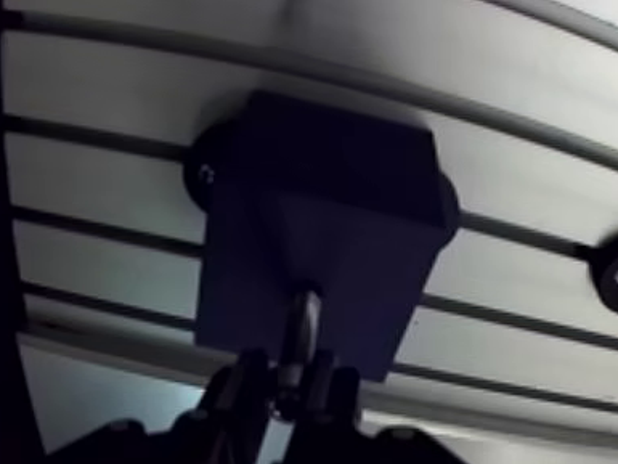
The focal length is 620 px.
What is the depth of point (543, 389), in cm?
34.9
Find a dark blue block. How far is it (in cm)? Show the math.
Pixel: (333, 207)
Edges: (209, 213), (434, 259)
Span in the image = sqrt((434 - 209)^2 + (259 - 213)^2) = 230 px
Real span: about 7.3 cm
Depth = focal length * real span / span in the image = 620 * 7.3 / 230 = 19.7 cm
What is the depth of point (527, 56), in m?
0.22
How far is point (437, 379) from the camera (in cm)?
34.4
